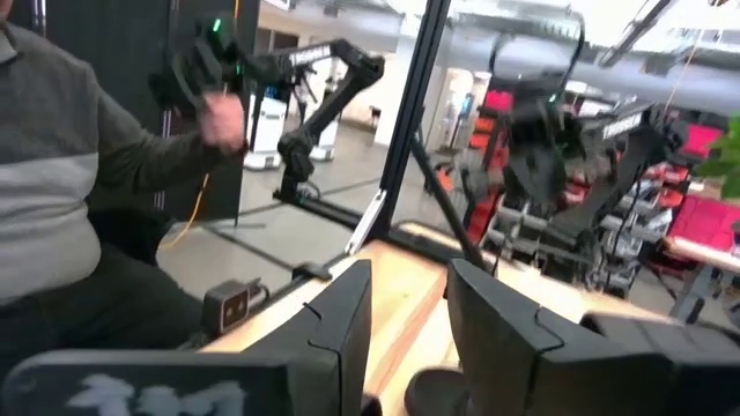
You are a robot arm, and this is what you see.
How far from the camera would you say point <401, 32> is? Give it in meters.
Its depth is about 4.444 m.
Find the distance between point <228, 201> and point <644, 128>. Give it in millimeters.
It's about 2253 mm.
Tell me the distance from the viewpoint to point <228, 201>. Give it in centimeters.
Its depth is about 240.1 cm.
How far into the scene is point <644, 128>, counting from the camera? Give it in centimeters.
Its depth is about 62.7 cm.
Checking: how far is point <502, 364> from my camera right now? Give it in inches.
About 2.7 in.
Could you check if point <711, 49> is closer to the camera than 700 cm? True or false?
True
